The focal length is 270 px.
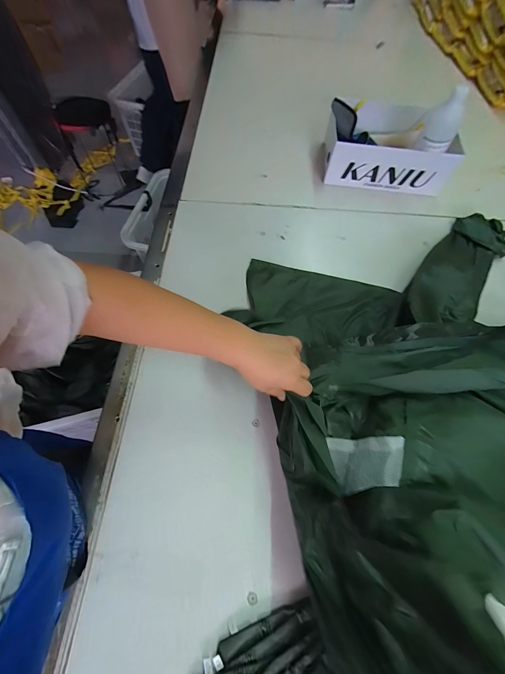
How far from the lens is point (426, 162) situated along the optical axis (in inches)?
30.87

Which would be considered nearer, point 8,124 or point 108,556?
point 108,556

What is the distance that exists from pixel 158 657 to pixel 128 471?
0.795 ft

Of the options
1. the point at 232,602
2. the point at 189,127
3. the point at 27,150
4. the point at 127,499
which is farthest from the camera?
the point at 27,150

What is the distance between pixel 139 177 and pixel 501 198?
6.582ft

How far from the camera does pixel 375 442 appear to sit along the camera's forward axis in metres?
0.425

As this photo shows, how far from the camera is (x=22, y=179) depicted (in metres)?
1.781

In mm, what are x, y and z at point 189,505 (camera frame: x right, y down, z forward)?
(-106, 281, 459)

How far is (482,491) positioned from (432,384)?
168 mm

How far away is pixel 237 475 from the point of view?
0.482 meters

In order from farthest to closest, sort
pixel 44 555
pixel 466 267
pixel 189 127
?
pixel 189 127 > pixel 466 267 > pixel 44 555

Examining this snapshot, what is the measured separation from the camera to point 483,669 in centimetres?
24.7

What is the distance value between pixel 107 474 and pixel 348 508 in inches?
15.19

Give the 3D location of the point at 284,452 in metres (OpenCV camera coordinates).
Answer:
(0.048, 0.173, 0.412)

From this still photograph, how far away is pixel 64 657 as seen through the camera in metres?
0.366

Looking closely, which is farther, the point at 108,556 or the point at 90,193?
the point at 90,193

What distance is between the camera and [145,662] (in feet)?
1.215

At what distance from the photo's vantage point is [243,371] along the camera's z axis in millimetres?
362

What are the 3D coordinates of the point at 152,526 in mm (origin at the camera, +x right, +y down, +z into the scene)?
(-160, 304, 440)

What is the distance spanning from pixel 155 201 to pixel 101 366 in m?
0.924

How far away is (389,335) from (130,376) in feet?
1.701

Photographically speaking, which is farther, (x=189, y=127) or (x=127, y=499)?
(x=189, y=127)

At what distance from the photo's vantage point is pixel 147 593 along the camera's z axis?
401mm
